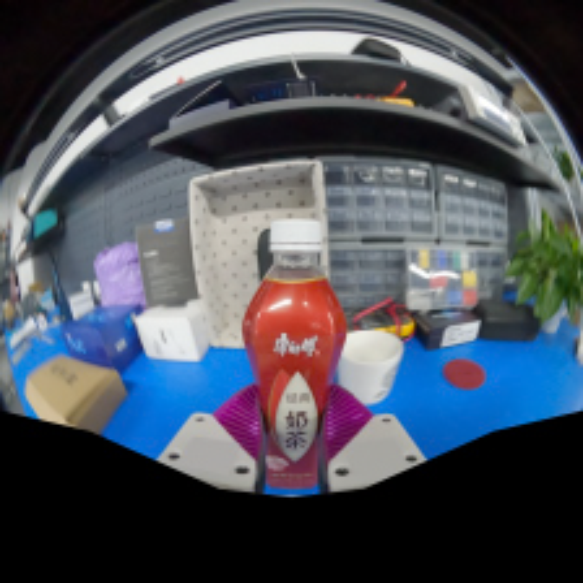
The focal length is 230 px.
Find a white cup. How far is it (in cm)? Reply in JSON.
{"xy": [360, 373], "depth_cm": 24.9}
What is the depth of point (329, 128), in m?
0.38
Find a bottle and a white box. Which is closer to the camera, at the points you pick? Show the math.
Bottle: at (295, 326), depth ≈ 9.1 cm
White box: at (178, 331), depth ≈ 40.1 cm
Comparison: 9.1 < 40.1
Answer: bottle
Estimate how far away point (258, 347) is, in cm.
9.5
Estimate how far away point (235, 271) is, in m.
0.49
